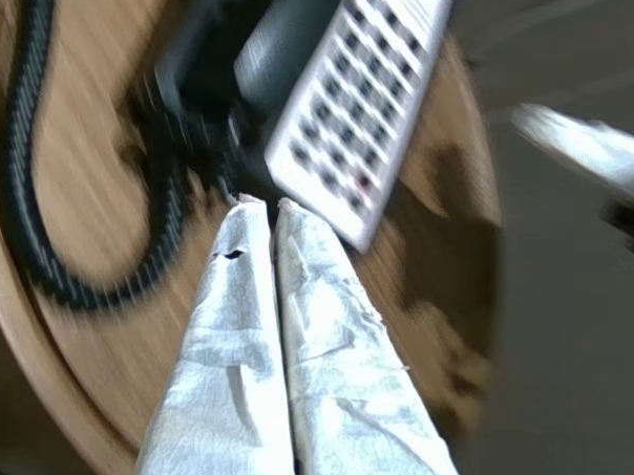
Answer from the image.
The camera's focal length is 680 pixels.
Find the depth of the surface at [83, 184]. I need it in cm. Depth: 28.8 cm.
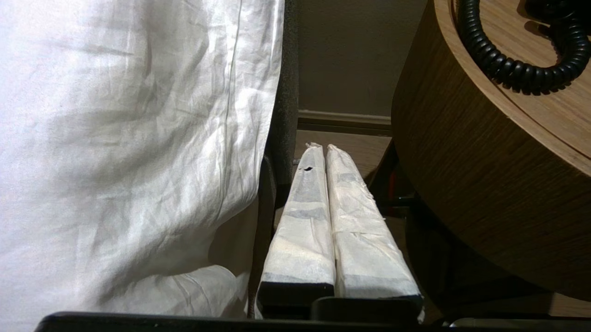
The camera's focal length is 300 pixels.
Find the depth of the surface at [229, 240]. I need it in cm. Depth: 33.2 cm.
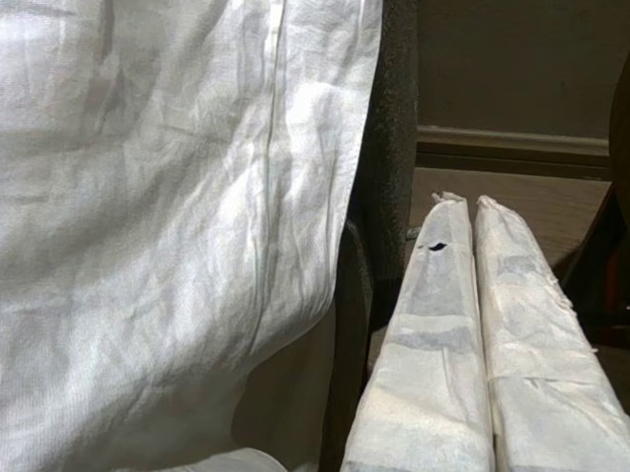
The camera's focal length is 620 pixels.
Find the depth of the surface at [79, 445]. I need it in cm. Depth: 16.2 cm.
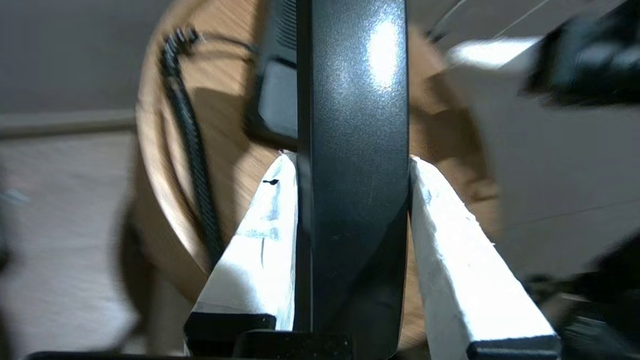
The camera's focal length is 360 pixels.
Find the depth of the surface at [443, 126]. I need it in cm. Depth: 46.7 cm.
